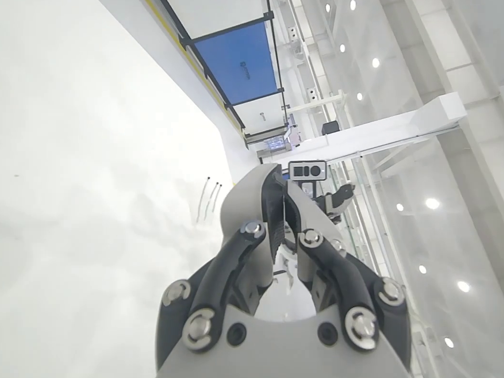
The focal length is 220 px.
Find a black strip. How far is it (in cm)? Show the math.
Location: (268, 16)
Opposite edges: (191, 43), (273, 14)
Apparent span = √((273 − 191)² + (43 − 14)²) = 87 px
Physical span ≈ 83.7 cm
Distance from the camera = focal length × physical span ÷ apparent span = 220 × 83.7 ÷ 87 = 211.7 cm
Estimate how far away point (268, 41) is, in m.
2.257
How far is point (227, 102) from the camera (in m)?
3.042
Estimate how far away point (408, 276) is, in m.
4.496
